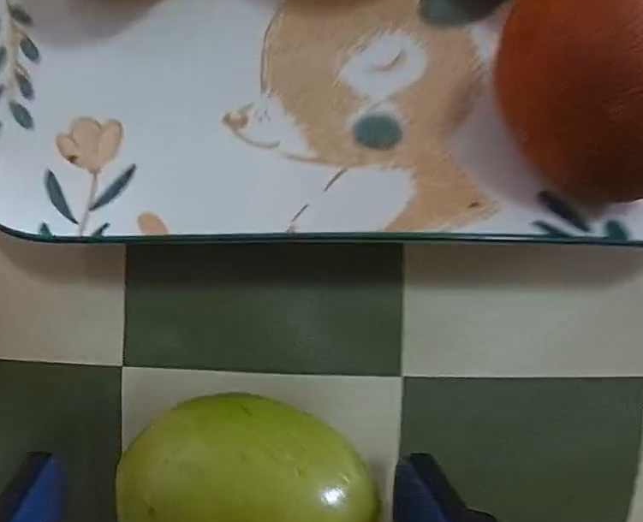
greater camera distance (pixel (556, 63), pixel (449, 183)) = pixel (449, 183)
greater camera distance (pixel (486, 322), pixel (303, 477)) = pixel (486, 322)
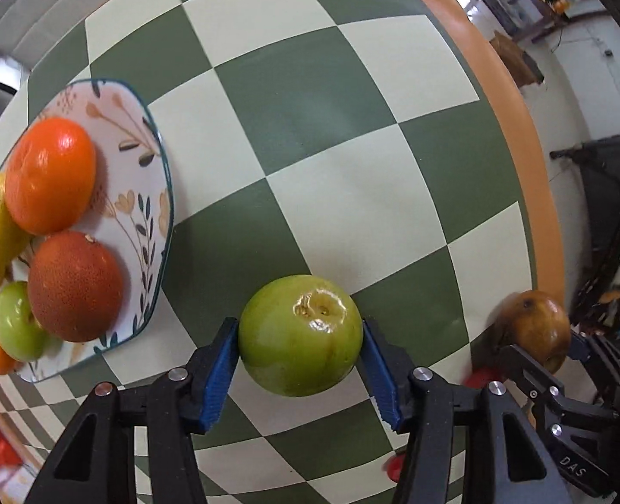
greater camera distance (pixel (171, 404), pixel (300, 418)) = pixel (300, 418)
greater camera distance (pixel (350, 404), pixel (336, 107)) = pixel (350, 404)
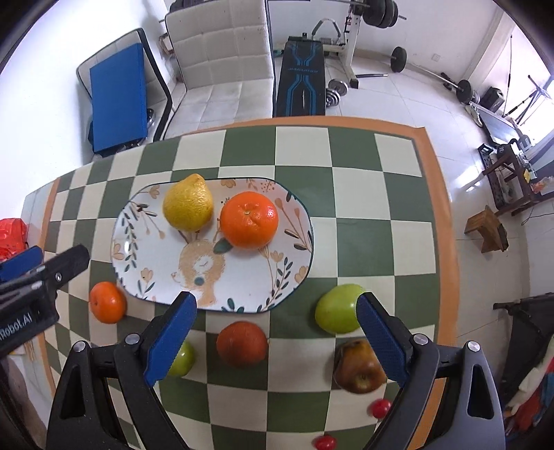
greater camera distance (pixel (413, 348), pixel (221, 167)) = pixel (221, 167)
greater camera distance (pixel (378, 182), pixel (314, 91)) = pixel (314, 91)
